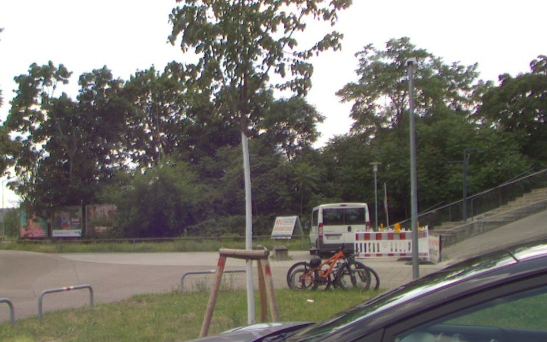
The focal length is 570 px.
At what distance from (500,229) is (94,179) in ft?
119

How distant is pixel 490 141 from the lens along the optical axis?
42.7 m

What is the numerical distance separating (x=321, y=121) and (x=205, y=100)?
42.5 meters

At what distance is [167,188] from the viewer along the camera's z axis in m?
44.2

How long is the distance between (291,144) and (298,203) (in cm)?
626

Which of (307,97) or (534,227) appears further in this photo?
(534,227)

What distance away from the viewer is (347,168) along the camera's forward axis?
4683cm

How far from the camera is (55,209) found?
49.8 m

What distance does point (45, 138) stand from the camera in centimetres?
5090

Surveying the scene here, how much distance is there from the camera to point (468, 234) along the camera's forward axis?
23447mm

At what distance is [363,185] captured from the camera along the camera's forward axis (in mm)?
50120

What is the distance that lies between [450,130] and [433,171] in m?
3.29

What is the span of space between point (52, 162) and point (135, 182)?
1387 centimetres

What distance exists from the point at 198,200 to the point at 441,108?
19794 mm

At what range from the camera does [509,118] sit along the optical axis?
4359 centimetres

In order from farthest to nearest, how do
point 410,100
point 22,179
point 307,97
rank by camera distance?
1. point 22,179
2. point 410,100
3. point 307,97

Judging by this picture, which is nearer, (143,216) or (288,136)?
(143,216)

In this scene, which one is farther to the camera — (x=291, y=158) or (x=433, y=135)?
(x=291, y=158)

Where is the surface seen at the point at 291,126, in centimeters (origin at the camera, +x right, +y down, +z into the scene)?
(138, -368, 5132)

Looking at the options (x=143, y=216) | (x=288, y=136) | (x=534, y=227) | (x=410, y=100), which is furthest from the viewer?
(x=288, y=136)

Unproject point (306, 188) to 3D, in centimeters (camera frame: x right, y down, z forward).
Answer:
(230, 131, 4372)

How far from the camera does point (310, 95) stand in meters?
6.29

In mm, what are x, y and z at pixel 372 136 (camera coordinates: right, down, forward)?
(8696, -2927, 55199)
